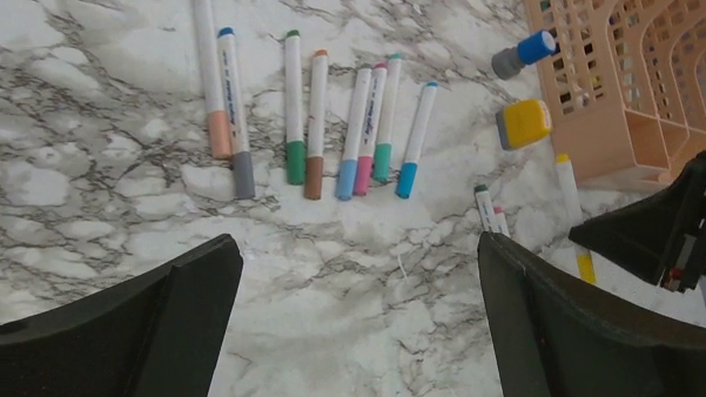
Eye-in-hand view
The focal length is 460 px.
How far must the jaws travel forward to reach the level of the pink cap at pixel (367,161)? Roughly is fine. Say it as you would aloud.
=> One hundred sixty-nine millimetres.
